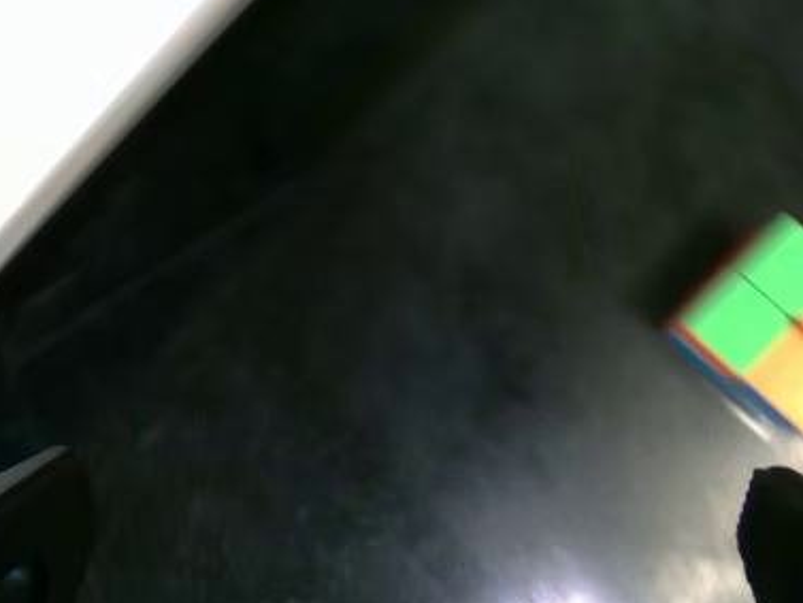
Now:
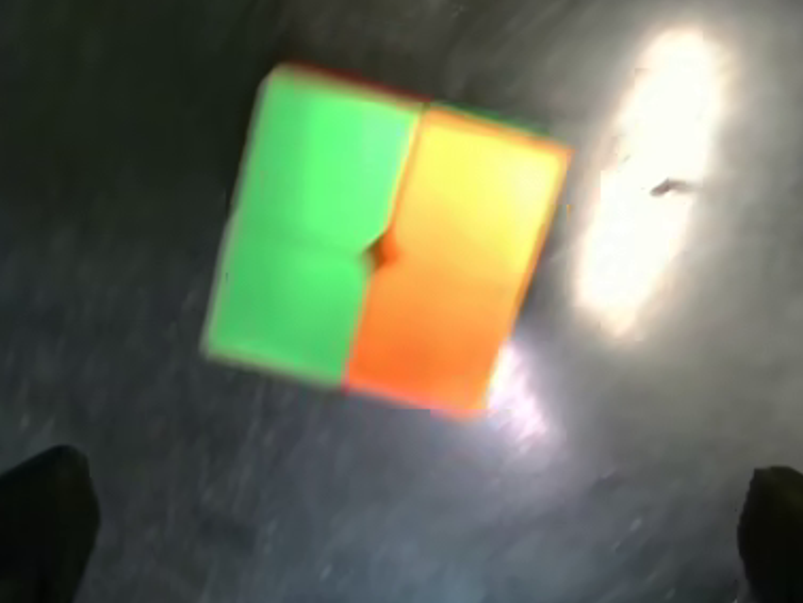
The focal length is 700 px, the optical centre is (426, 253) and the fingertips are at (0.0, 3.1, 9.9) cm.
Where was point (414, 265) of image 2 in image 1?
out of view
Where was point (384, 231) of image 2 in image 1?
out of view
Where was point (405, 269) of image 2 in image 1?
out of view
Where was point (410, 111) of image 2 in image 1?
out of view
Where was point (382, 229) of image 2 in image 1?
out of view
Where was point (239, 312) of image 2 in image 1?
[706, 309]
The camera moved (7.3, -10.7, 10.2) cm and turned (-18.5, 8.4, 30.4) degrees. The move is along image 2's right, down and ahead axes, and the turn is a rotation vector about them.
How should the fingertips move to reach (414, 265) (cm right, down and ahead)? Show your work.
Same point in image 1: out of view, so can't triangulate
Depth: about 13.0 cm
Right of the camera = (x - centre x) * depth / focal length = (414 - 426) * 13.0 / 700 = -0.2 cm
Down from the camera = (y - centre y) * depth / focal length = (265 - 253) * 13.0 / 700 = 0.2 cm
From the fingertips = (right, down, depth) - fingertips = (-0.2, 0.2, 13.0) - (0.0, 3.1, 9.9) = (-0.2, -2.9, 3.1) cm
Between the fingers? no
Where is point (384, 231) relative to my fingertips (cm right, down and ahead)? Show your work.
Same point in image 1: out of view, so can't triangulate
Depth: about 12.9 cm
Right of the camera = (x - centre x) * depth / focal length = (384 - 426) * 12.9 / 700 = -0.8 cm
Down from the camera = (y - centre y) * depth / focal length = (231 - 253) * 12.9 / 700 = -0.4 cm
From the fingertips = (right, down, depth) - fingertips = (-0.8, -0.4, 12.9) - (0.0, 3.1, 9.9) = (-0.8, -3.5, 3.0) cm
Between the fingers? no
